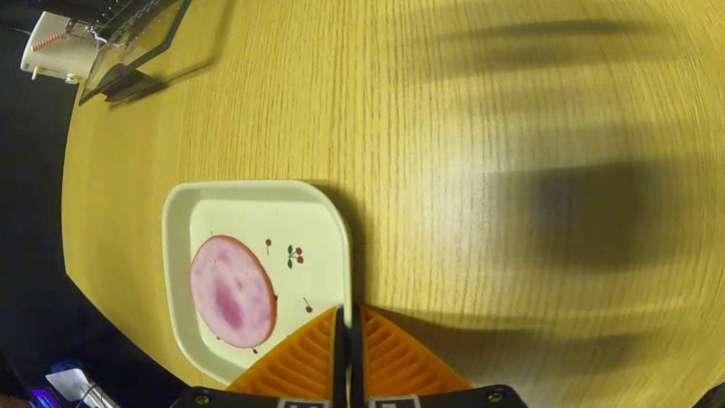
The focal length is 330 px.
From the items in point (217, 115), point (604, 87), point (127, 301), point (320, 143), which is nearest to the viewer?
point (604, 87)

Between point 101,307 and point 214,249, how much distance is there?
345 millimetres

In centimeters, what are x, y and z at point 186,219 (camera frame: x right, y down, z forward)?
(-12.0, 1.4, 19.7)

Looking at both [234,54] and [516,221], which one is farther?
[234,54]

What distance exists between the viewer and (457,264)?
13.2 cm

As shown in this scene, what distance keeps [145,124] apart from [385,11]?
0.25 m

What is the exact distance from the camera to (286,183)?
147mm

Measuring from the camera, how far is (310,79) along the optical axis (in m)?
0.16

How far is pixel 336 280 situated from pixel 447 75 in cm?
12.1

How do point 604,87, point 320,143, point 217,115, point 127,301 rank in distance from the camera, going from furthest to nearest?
point 127,301
point 217,115
point 320,143
point 604,87

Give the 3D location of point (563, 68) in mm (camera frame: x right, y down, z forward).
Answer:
(88, -64, 107)

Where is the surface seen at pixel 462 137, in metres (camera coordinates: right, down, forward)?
(0.043, -0.031, 0.130)

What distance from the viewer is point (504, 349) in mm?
121

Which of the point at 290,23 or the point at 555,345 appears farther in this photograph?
the point at 290,23

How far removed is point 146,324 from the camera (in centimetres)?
25.6

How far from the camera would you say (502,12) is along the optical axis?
0.12m

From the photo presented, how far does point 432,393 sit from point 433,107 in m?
0.13

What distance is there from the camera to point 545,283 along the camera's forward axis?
4.52 inches

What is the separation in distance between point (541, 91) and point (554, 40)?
0.03 metres

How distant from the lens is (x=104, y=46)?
0.24 m

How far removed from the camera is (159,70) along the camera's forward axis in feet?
0.79

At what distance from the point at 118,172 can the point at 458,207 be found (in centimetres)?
34.3

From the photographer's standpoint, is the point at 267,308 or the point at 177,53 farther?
the point at 177,53
